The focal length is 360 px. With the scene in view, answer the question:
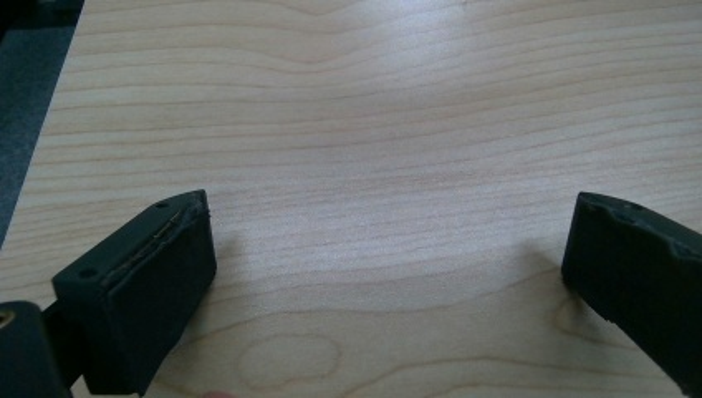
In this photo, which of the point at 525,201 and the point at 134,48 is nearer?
the point at 525,201

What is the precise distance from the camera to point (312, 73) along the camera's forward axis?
0.403 ft

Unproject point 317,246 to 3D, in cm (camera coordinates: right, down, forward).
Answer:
(-0.9, 1.3, 9.8)

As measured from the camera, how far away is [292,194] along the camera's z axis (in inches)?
4.09

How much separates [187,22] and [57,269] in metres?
0.10

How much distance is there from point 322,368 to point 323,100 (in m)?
0.08

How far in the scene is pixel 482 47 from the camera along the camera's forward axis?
0.420 feet

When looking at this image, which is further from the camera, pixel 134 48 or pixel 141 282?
pixel 134 48

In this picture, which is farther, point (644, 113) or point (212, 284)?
point (644, 113)

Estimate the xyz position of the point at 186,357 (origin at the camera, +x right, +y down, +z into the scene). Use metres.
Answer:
(-0.040, 0.038, 0.086)

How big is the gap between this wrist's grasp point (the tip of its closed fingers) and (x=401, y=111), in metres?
0.03

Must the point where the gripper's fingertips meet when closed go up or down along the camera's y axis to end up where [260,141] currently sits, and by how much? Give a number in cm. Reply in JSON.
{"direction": "up", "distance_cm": 2.0}

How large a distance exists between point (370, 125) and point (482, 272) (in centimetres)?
5.5

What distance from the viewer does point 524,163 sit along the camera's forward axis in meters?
0.11

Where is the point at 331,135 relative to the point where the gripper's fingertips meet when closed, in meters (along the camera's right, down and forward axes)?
(-0.016, -0.022, 0.001)

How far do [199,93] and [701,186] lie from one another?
15.7cm

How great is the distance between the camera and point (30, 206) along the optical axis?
10.3 centimetres

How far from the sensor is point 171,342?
69 mm

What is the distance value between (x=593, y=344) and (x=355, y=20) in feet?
0.41

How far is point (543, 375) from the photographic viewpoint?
0.08 metres

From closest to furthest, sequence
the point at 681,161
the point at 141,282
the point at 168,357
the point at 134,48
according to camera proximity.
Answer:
the point at 141,282 → the point at 168,357 → the point at 681,161 → the point at 134,48

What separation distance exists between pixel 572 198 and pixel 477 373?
5.7 cm

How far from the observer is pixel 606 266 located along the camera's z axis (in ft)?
0.24

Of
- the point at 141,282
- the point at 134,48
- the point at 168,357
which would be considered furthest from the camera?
the point at 134,48

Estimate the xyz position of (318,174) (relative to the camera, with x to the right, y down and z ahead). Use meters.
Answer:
(-0.010, -0.007, 0.107)

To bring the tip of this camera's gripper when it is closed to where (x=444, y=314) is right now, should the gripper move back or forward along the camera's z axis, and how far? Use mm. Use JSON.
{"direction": "back", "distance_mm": 22}

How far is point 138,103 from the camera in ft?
0.39
